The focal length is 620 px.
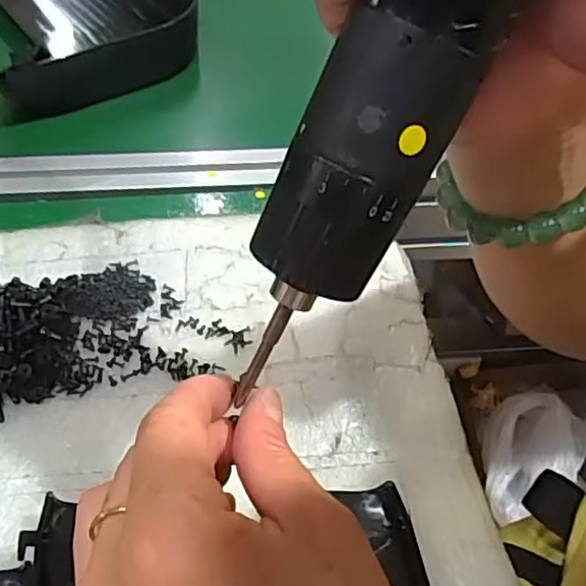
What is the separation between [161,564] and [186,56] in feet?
1.499

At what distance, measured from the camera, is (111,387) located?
30.5cm

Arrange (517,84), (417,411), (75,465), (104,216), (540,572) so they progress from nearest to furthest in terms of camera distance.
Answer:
(517,84), (75,465), (417,411), (540,572), (104,216)

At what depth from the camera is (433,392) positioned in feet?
1.044

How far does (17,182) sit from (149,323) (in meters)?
0.164

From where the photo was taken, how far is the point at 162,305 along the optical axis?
0.344 metres

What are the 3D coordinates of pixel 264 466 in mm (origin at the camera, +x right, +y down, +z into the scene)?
(-8, 48, 167)

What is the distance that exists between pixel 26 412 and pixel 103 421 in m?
0.038

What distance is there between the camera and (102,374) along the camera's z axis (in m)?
0.308

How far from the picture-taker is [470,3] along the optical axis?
13.6 cm

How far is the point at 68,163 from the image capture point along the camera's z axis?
0.435 metres

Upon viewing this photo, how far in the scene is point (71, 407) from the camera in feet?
0.962

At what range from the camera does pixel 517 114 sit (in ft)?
0.574

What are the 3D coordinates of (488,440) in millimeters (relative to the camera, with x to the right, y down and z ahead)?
(312, 242, 1024)

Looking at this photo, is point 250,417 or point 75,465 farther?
point 75,465

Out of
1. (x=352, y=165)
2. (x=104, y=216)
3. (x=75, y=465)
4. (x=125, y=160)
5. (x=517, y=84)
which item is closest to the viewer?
(x=352, y=165)

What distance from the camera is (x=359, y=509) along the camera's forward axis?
0.265m

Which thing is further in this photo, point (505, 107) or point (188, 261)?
point (188, 261)

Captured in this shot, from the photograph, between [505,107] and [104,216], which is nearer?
[505,107]

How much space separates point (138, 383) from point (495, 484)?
0.809 metres

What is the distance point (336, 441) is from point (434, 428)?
0.048 metres

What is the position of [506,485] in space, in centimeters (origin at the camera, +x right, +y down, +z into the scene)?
(32.1, 29.8, 96.1)

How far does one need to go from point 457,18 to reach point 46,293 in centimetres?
26.0
